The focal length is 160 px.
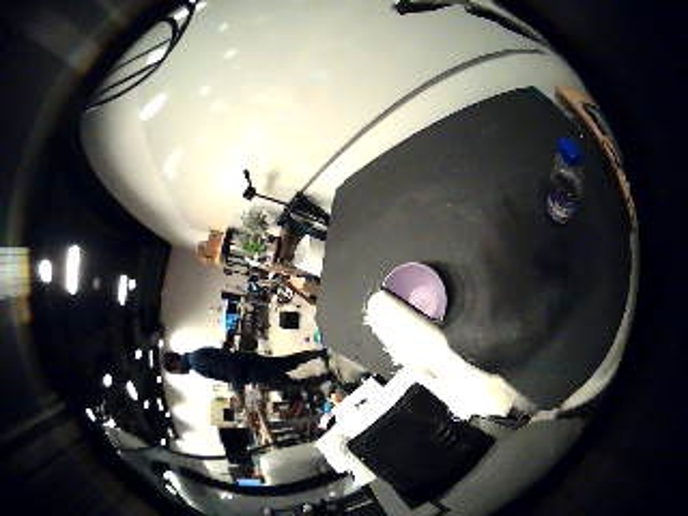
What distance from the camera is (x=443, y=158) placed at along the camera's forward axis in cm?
43.2

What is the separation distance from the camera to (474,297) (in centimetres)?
29.3

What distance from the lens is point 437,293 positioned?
36.1 cm

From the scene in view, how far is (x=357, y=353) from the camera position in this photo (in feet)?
1.667

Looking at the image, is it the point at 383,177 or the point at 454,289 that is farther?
the point at 383,177

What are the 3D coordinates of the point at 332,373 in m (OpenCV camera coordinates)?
(-0.118, 1.410, 1.710)

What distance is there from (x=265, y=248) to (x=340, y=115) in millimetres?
1091

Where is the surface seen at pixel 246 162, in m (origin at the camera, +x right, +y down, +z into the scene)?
(-0.605, -0.584, 0.867)

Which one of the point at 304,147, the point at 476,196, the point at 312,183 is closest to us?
the point at 476,196

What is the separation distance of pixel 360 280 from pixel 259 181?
1.006m

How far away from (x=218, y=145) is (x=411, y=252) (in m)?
1.170

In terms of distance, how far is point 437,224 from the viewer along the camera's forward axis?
1.356ft

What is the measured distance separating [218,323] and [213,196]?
210.59 inches

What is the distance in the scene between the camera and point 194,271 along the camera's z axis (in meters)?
4.507

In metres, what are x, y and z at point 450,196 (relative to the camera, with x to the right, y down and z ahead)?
(0.302, -0.162, 0.396)

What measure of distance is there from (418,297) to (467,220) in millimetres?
236

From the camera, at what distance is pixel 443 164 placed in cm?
43.0

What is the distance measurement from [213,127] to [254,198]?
2.306 ft

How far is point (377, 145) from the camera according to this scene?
0.680 meters

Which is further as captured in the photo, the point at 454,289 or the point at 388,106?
the point at 388,106

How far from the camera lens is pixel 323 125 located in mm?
622

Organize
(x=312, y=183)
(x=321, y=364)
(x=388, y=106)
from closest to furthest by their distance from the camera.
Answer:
(x=388, y=106) < (x=312, y=183) < (x=321, y=364)

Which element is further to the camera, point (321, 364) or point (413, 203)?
point (321, 364)
